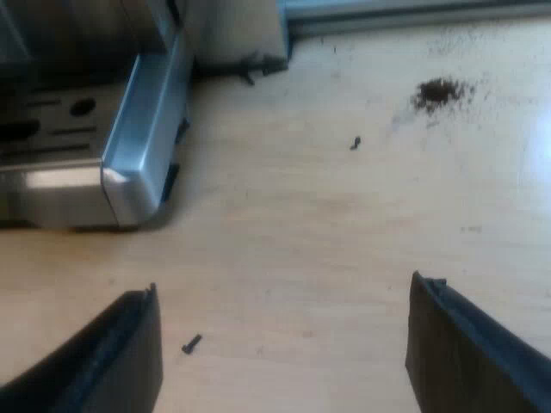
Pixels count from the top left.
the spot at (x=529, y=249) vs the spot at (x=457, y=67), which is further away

the spot at (x=457, y=67)

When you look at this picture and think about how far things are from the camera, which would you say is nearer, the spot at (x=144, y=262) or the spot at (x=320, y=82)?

the spot at (x=144, y=262)

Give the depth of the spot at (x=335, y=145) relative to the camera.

39.3 cm

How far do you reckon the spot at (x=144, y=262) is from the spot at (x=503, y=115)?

27.4 cm

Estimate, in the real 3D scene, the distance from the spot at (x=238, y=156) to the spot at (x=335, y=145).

7.4 cm

